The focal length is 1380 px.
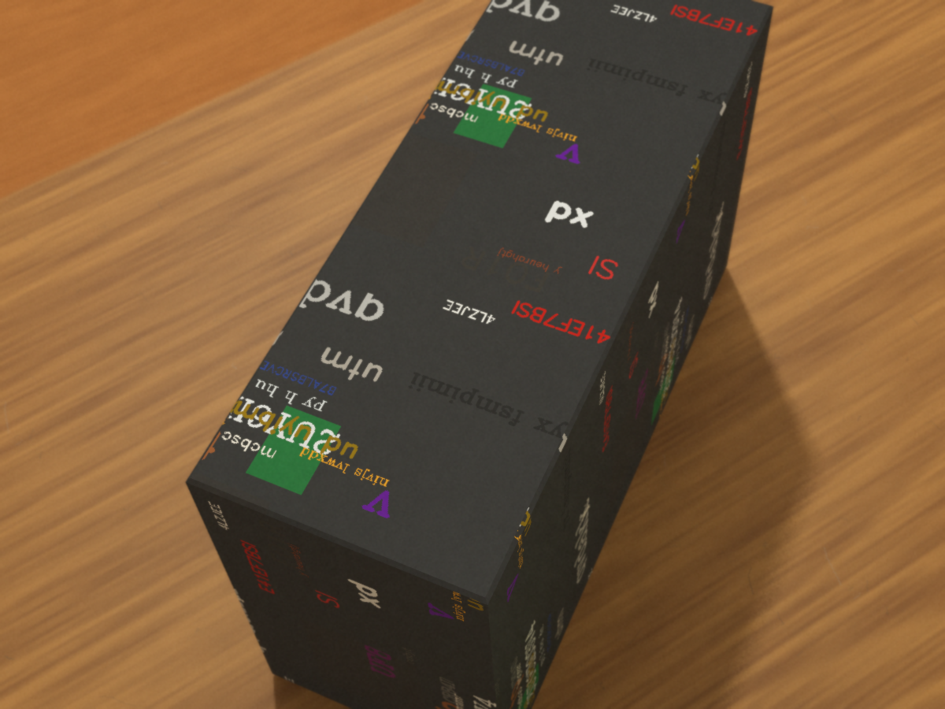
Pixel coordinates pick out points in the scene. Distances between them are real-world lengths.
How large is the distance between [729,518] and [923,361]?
0.07 meters

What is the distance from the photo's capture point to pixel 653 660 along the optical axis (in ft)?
1.08

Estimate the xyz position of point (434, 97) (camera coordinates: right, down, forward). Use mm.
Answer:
(-8, -56, 301)

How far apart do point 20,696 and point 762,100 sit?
0.897 feet

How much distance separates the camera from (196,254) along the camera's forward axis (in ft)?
1.33

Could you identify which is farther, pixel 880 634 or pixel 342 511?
pixel 880 634

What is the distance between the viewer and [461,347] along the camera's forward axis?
10.42 inches

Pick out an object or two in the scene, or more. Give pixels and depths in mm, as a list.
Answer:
- box [487, 354]: 263 mm

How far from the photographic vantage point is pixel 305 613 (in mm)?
283

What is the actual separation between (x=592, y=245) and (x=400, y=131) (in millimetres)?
166

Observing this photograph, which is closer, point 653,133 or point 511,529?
point 511,529

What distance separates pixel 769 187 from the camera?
1.345 ft

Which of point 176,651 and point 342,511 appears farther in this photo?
point 176,651

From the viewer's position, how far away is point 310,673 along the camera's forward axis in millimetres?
318

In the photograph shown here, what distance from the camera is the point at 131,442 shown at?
371 mm

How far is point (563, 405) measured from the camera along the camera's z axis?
0.841 feet

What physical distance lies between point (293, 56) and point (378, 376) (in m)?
1.17

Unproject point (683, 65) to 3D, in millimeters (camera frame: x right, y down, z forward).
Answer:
(46, -63, 303)
